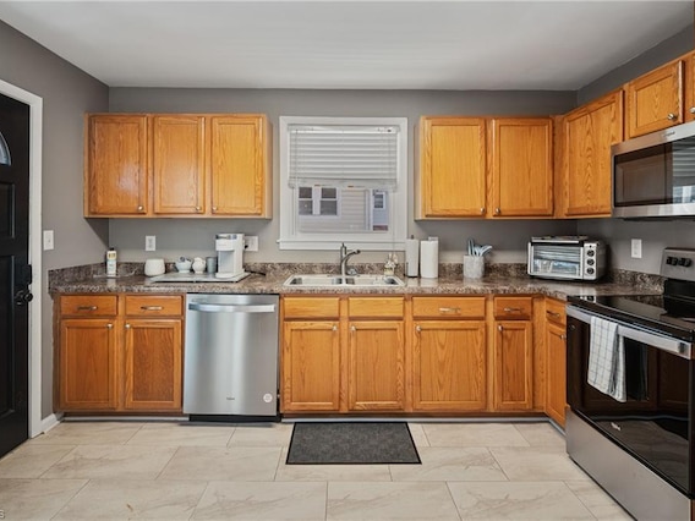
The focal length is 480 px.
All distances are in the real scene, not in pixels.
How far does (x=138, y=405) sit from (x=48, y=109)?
6.47 ft

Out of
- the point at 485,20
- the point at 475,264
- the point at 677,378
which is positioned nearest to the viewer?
the point at 677,378

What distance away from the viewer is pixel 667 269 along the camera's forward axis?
2.64 m

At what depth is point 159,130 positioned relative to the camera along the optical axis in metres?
3.43

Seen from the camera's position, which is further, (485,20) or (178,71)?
(178,71)

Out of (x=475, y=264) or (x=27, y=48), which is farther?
(x=475, y=264)

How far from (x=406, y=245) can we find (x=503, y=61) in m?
1.42

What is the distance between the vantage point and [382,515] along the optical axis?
2.12 meters

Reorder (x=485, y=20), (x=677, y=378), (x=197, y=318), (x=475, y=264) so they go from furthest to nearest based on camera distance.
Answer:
(x=475, y=264)
(x=197, y=318)
(x=485, y=20)
(x=677, y=378)

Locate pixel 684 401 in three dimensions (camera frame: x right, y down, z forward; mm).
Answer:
(1270, 533, 1808)

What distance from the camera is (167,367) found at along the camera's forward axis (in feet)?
10.2

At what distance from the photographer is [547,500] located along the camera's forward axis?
2.25 m

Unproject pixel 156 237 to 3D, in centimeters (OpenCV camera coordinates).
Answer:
(-152, -18, 377)

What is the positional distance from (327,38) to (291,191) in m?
1.30

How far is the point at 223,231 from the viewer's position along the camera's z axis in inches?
149

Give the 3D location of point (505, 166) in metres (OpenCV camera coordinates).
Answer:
(1.15, -0.68, 3.47)

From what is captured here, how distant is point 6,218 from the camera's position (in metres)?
2.65

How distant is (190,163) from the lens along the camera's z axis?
11.3 feet

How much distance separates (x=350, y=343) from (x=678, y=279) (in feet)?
6.17

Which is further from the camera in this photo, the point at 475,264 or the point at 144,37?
the point at 475,264

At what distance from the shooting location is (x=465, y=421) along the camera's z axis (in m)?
3.19

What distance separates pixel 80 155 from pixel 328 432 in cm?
256

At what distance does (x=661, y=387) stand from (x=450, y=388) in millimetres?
1373
